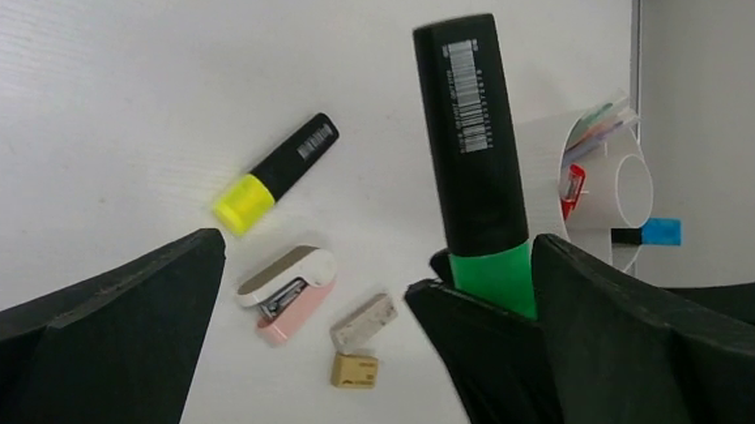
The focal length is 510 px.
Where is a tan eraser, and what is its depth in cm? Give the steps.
Location: (354, 369)
Edges: (353, 387), (356, 355)
Size in the image = √((356 - 353)² + (387 - 355)²) = 32 px
Physical size ≈ 2.3 cm
Depth = focal length × physical size / size in the image = 510 × 2.3 / 32 = 36.7 cm
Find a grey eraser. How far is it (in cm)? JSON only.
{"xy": [363, 320], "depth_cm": 37.7}
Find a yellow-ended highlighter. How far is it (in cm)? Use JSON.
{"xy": [281, 170], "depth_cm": 33.8}
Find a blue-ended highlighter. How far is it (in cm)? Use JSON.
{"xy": [653, 232], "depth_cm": 45.8}
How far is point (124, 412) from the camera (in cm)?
9.7
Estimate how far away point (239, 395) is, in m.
0.33
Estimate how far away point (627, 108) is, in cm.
42.7
